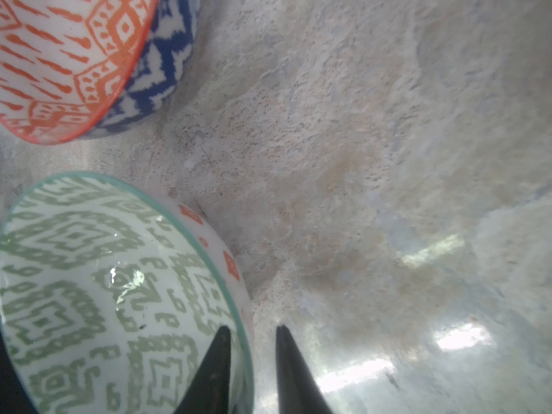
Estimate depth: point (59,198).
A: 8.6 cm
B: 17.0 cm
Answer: A: 8.6 cm
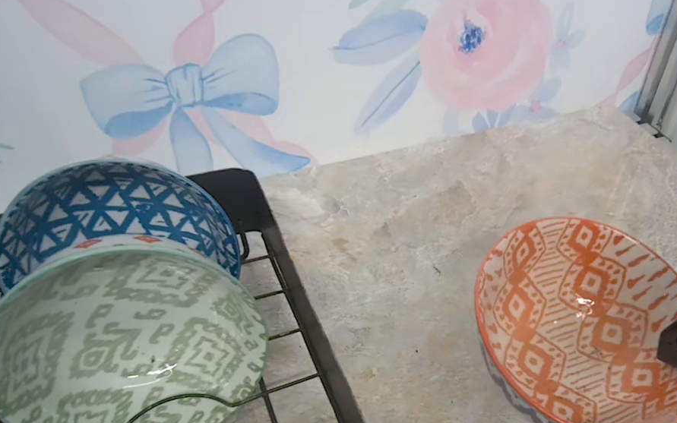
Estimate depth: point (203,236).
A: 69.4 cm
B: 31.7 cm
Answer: B: 31.7 cm
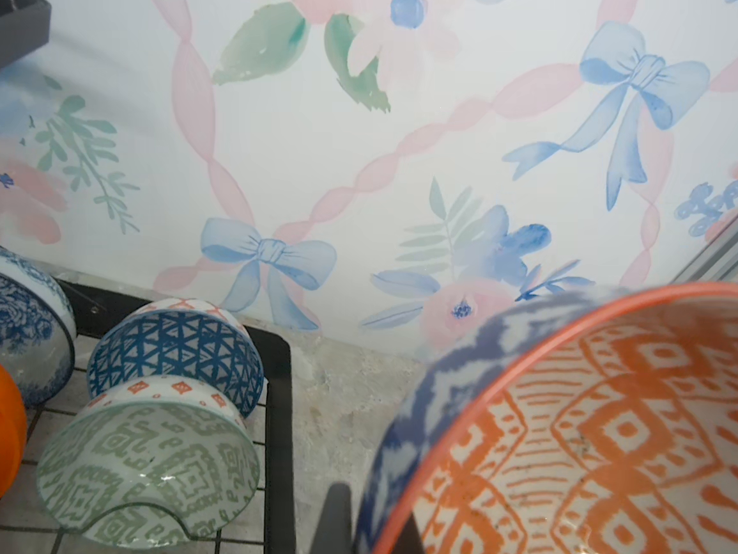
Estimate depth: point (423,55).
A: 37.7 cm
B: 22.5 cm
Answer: A: 37.7 cm
